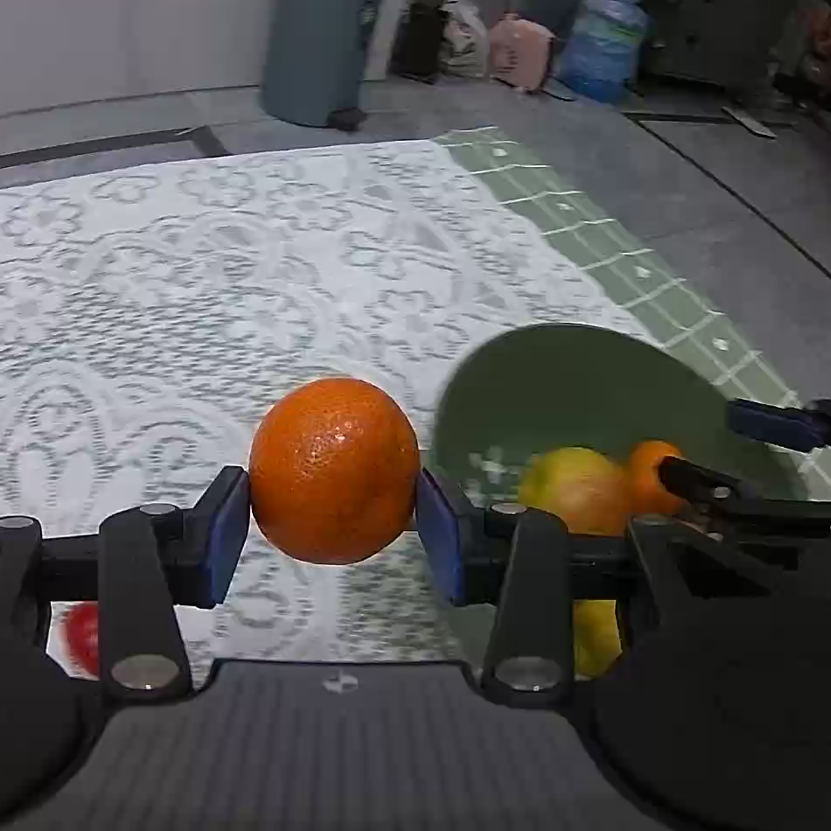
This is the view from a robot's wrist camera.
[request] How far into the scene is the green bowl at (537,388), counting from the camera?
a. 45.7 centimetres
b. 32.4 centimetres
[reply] b
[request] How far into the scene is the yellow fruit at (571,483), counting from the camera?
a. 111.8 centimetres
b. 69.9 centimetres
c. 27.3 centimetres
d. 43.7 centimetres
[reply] c
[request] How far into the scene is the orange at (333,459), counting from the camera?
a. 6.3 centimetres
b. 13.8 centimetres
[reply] b
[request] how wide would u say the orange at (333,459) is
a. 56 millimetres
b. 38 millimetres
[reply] b
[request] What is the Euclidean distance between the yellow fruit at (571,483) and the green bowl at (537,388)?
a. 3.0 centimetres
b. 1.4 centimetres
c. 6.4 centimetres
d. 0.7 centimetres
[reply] c
